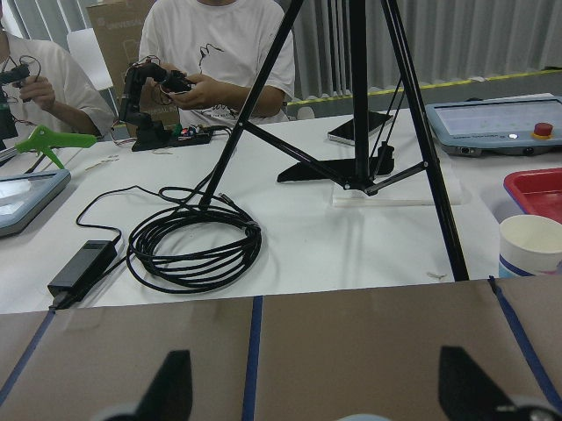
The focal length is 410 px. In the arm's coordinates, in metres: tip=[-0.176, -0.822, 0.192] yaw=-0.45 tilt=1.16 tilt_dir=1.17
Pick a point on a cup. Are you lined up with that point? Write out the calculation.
Cup: at (529, 237)
Where the gripper would land if lowered straight down: below the picture
Offset right in the picture: about 0.249 m
Offset up in the picture: about 0.273 m
Picture right, in the arm's axes = (cos(yaw), sin(yaw)) = (cos(-0.45), sin(-0.45)) = (0.900, -0.435)
Picture up, in the arm's axes = (-sin(yaw), cos(yaw)) = (0.435, 0.900)
Move = offset right * picture right + offset up * picture up = 0.249 * (0.900, -0.435) + 0.273 * (0.435, 0.900) = (0.343, 0.137) m
New position = tip + move = (-0.176, -0.822) + (0.343, 0.137) = (0.167, -0.685) m
Length of the move = sqrt(0.343^2 + 0.137^2) = 0.369 m
Lined up (within 0.02 m)? 0.369 >= 0.02, so no
